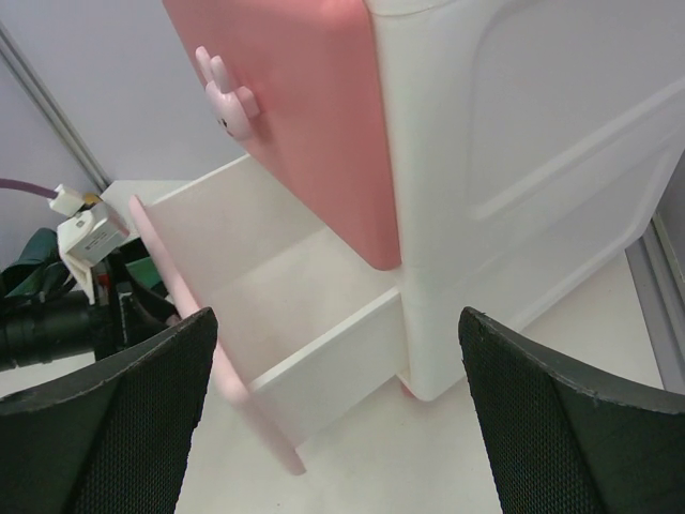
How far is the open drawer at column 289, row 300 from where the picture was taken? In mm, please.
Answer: It's about 565 millimetres away.
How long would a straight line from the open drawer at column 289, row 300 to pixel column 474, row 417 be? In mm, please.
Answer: Approximately 274 millimetres.
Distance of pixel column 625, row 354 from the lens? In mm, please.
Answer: That's 519 millimetres.
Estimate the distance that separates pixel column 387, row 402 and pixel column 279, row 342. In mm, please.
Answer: Approximately 158 millimetres.
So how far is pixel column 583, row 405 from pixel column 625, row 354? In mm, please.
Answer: It comes to 556 millimetres.
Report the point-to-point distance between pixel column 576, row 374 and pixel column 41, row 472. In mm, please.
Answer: ~97 millimetres
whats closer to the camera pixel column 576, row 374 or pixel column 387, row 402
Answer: Pixel column 576, row 374 is closer.
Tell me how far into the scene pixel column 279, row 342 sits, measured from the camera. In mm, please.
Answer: Around 524 millimetres.
